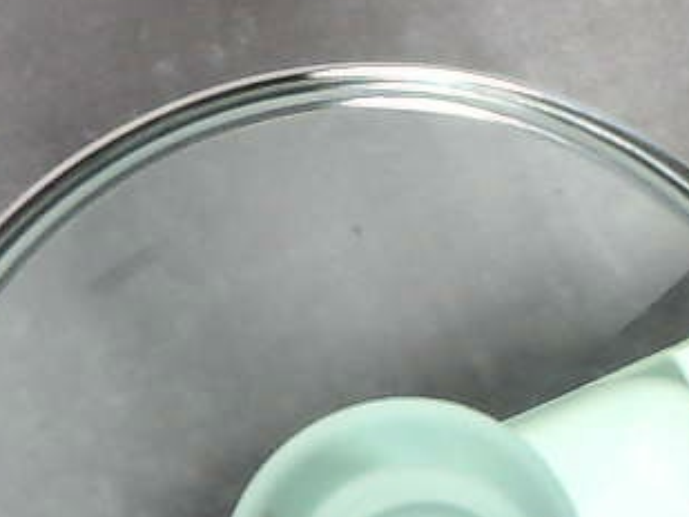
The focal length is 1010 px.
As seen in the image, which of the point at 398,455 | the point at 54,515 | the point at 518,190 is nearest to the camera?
the point at 398,455

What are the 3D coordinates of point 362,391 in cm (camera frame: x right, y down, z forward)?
(0.6, 4.7, 35.9)

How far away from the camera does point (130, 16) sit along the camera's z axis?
38.4 centimetres

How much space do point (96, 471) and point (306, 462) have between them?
0.254 metres

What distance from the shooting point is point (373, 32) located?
0.385 metres

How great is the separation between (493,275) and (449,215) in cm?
2.8

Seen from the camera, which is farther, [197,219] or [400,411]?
[197,219]

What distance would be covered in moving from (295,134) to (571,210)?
10.6cm

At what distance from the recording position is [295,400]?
1.172 feet

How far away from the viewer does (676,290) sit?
1.204 ft

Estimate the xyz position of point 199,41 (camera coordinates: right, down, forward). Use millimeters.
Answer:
(-53, -79, 383)

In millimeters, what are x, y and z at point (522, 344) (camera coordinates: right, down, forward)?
(65, 31, 362)

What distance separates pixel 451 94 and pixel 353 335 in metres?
0.206

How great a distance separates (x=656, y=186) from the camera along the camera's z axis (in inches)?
6.35

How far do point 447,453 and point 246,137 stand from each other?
0.276 meters

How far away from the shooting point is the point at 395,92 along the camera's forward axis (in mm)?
165

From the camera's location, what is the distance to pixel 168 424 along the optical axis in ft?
1.165

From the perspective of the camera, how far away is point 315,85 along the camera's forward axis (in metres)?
0.165

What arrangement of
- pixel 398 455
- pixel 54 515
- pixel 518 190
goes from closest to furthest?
pixel 398 455, pixel 54 515, pixel 518 190

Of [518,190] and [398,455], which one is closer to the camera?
[398,455]

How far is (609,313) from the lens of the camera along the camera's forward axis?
365mm

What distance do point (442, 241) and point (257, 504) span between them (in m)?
0.258

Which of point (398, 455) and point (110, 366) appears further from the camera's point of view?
point (110, 366)
